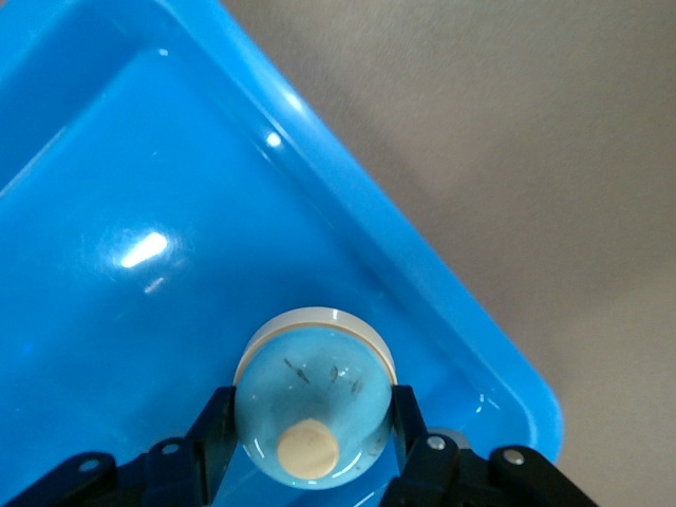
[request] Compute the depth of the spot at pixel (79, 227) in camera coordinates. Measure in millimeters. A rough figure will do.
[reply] It's roughly 175 millimeters from the lens.
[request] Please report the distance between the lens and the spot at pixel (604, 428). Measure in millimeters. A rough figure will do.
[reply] It's roughly 207 millimeters from the lens.
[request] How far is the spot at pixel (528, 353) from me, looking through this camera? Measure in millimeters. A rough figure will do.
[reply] Looks like 196 millimeters.
